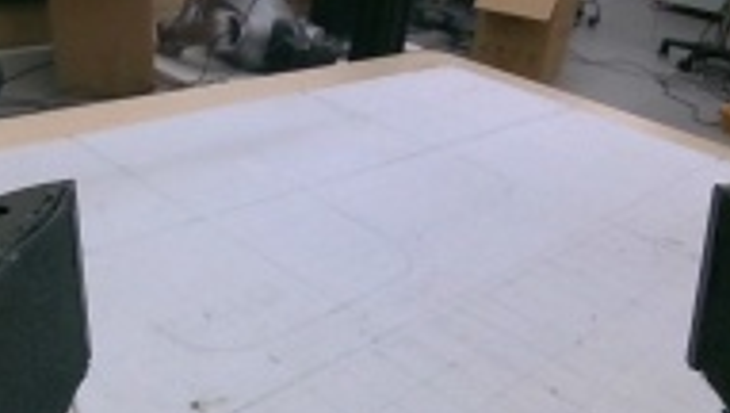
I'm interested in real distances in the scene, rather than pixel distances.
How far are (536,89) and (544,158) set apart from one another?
20.7 centimetres

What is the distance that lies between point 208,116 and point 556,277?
265 mm

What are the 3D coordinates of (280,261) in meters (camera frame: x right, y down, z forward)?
(-0.041, 0.026, 0.398)

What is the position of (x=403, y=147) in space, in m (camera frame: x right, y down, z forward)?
(0.024, -0.040, 0.561)

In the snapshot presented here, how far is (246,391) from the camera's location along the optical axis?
306 mm

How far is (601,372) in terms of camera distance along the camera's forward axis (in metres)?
0.35

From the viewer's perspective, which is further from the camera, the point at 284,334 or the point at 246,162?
the point at 246,162

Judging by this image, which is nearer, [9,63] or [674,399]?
[674,399]

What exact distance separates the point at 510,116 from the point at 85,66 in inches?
76.79

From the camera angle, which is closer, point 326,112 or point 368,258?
point 368,258

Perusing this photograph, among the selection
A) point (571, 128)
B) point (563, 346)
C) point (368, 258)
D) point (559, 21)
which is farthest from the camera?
point (559, 21)

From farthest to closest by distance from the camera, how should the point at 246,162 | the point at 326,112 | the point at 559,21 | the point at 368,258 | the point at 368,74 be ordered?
1. the point at 559,21
2. the point at 368,74
3. the point at 326,112
4. the point at 246,162
5. the point at 368,258

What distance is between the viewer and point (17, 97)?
2.33 metres

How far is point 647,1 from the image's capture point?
5.43m

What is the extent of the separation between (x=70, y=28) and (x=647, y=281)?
84.84 inches

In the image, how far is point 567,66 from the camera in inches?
141.76

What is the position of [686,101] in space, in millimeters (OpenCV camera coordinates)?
(1243, -412, 3309)

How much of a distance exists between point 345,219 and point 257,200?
50 mm

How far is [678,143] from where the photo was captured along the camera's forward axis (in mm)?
674

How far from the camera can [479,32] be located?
3.24m

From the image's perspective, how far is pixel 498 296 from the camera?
0.40m

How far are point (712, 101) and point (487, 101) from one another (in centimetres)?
297.2

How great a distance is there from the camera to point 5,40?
8.930 ft
